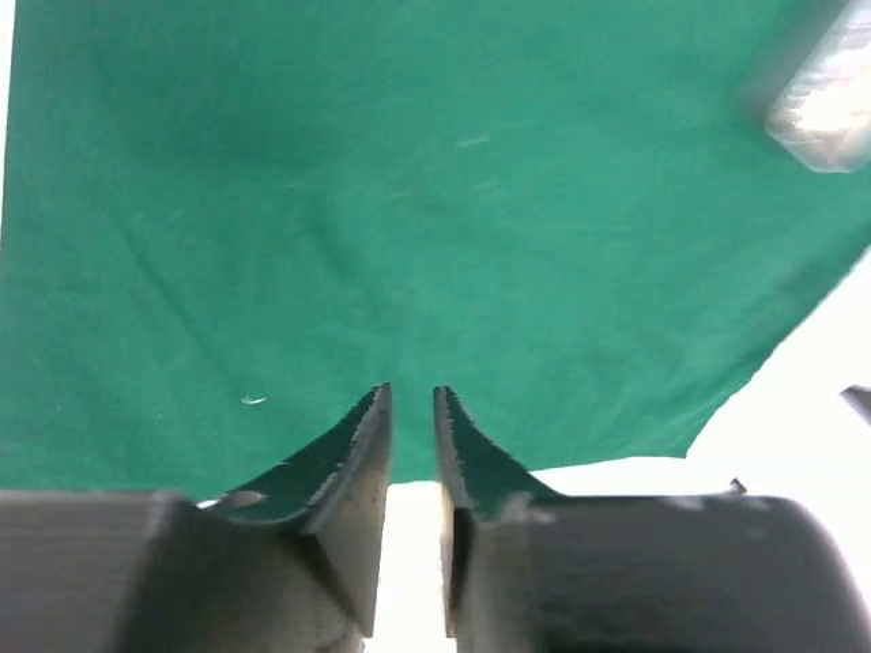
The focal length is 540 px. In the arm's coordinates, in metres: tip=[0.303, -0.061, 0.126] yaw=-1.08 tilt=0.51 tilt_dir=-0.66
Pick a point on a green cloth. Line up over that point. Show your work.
Green cloth: at (294, 203)
Going straight down, the gripper lands at: (311, 234)
Offset right in the image ≈ -0.005 m
Offset up in the image ≈ 0.015 m
Image right, in the arm's axes = (cos(yaw), sin(yaw)) = (cos(-1.08), sin(-1.08)) = (0.471, -0.882)
Image up, in the arm's axes = (-sin(yaw), cos(yaw)) = (0.882, 0.471)
Move = offset right * image right + offset up * image up = -0.005 * (0.471, -0.882) + 0.015 * (0.882, 0.471) = (0.011, 0.011) m
Target = tip + move = (0.303, -0.061) + (0.011, 0.011) = (0.314, -0.050) m
Distance to move = sqrt(0.011^2 + 0.011^2) = 0.016 m
Lined up before the move (within 0.02 m)? 0.016 < 0.02, so yes
